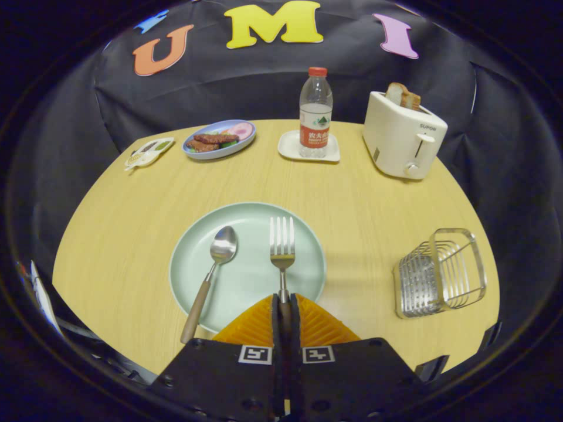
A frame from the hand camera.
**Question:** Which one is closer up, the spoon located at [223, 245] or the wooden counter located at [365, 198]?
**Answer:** The spoon.

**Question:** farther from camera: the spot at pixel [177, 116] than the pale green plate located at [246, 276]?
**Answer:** Yes.

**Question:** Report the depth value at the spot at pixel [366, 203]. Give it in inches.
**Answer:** 12.3 inches.

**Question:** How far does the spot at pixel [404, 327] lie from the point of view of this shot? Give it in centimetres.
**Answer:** 16.1 centimetres.

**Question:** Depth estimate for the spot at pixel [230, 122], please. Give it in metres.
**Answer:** 0.520 metres.

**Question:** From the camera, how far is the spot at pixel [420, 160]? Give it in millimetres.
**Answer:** 286 millimetres.

